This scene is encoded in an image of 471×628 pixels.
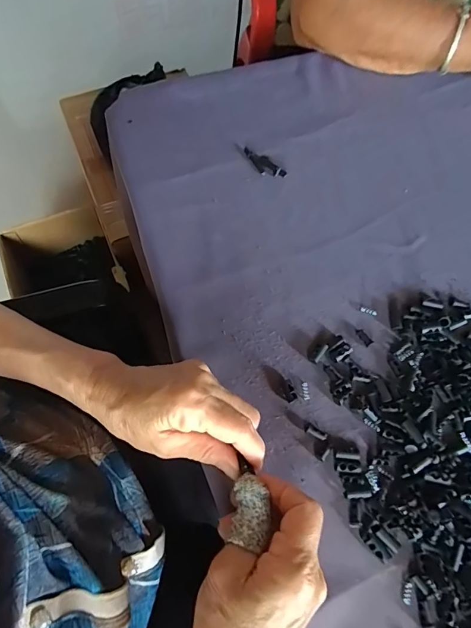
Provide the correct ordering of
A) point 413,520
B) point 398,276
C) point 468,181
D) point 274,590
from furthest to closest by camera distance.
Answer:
1. point 468,181
2. point 398,276
3. point 413,520
4. point 274,590

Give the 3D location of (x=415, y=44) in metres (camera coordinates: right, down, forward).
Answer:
(0.191, -0.289, 0.449)

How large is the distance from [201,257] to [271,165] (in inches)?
5.06

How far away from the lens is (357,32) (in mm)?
454

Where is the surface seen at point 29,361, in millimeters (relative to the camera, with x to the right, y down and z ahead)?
(-145, 33, 272)

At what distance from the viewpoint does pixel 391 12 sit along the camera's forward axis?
0.434 metres

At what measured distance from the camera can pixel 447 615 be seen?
0.281m

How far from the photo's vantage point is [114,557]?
26.6cm

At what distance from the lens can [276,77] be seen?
1.503 ft

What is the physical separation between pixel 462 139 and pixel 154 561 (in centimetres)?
51.0

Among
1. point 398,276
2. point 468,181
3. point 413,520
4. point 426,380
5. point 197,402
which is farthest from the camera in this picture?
point 468,181

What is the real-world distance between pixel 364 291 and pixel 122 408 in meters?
0.236

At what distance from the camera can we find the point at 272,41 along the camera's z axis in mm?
616

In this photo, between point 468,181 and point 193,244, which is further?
point 468,181

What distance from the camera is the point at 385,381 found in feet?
1.116

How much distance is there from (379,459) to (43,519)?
242 millimetres

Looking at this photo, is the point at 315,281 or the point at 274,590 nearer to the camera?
the point at 274,590

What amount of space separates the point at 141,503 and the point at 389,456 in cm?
20.3

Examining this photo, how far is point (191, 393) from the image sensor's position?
0.813 ft

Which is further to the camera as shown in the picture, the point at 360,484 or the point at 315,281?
the point at 315,281

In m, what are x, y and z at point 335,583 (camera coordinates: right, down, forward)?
(0.068, 0.187, 0.285)

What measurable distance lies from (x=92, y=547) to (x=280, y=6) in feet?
2.381

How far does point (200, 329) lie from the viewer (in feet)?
1.124
